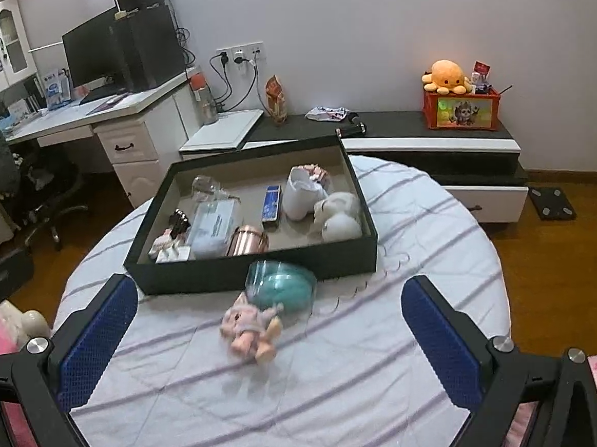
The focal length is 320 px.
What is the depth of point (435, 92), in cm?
106.8
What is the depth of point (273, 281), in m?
0.284
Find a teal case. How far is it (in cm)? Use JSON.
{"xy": [284, 284], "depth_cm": 28.1}
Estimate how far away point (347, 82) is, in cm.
136.2
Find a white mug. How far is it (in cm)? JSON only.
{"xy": [300, 191], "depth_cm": 37.5}
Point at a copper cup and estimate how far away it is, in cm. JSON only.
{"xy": [250, 238], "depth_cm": 33.8}
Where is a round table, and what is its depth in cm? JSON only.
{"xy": [325, 391], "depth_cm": 21.6}
